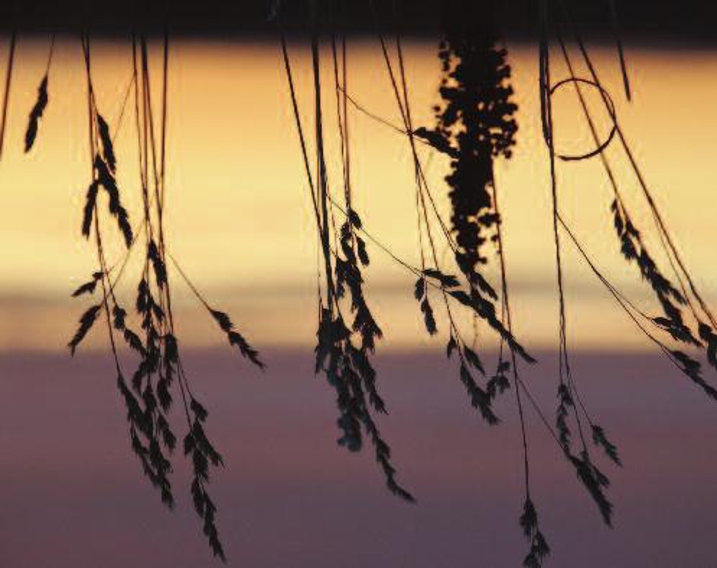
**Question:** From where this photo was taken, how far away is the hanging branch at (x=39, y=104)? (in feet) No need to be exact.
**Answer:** Roughly 5 ft.

